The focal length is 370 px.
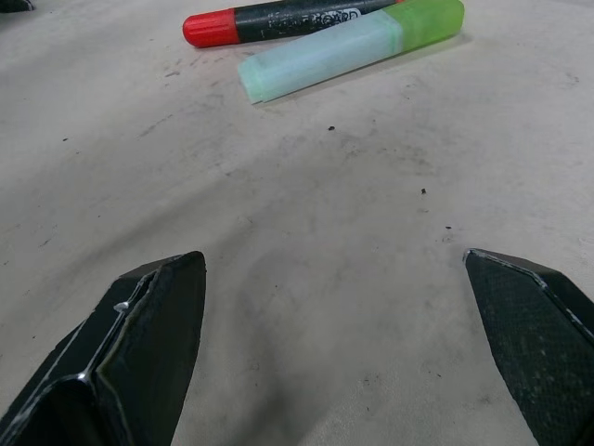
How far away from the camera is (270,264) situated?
4.48 inches

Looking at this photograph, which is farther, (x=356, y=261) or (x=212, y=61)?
(x=212, y=61)

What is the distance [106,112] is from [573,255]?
0.204m

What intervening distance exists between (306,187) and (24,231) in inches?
4.28

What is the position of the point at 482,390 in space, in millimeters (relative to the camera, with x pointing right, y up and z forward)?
(45, -39, 85)

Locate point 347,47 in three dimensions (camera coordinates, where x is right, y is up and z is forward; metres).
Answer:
(0.026, 0.084, 0.173)

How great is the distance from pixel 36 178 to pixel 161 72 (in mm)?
88

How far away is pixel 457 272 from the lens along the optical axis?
0.105 meters

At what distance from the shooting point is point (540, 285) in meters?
0.070

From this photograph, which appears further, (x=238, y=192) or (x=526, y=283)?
(x=238, y=192)

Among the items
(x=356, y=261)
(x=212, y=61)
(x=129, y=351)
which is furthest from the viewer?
(x=212, y=61)

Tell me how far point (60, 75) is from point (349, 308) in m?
0.226

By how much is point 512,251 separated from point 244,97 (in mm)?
132

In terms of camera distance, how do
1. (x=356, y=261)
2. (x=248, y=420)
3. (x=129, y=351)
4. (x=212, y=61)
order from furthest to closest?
(x=212, y=61), (x=356, y=261), (x=248, y=420), (x=129, y=351)

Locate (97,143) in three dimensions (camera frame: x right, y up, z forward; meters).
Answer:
(-0.090, 0.037, 0.168)

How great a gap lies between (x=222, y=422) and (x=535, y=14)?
0.232m

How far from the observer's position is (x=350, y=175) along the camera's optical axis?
0.441 feet

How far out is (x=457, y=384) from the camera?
8.6 centimetres

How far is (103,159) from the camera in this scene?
0.160m

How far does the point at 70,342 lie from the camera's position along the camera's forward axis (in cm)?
5.9

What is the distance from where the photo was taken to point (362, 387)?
0.291 feet

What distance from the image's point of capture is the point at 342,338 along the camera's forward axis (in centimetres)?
9.7

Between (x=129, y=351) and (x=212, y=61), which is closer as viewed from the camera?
(x=129, y=351)
